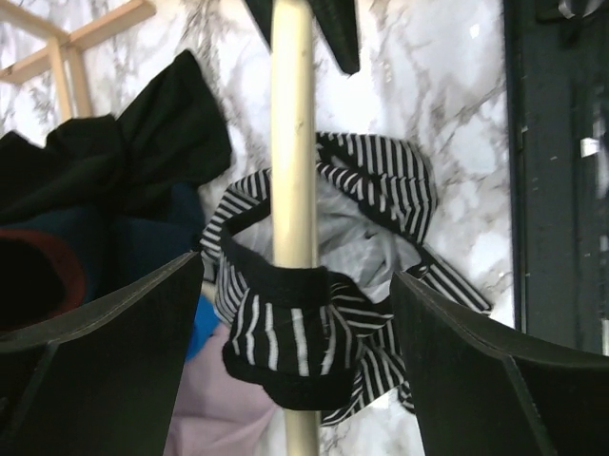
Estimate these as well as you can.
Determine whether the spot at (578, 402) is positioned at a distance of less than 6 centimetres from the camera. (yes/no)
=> yes
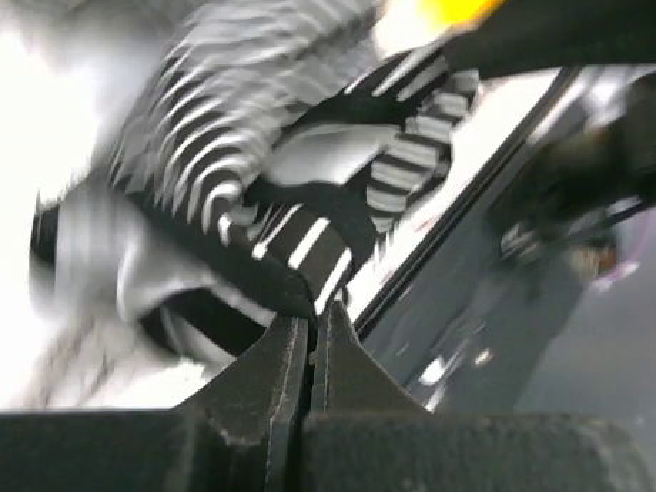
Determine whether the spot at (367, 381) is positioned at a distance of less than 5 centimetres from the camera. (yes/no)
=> no
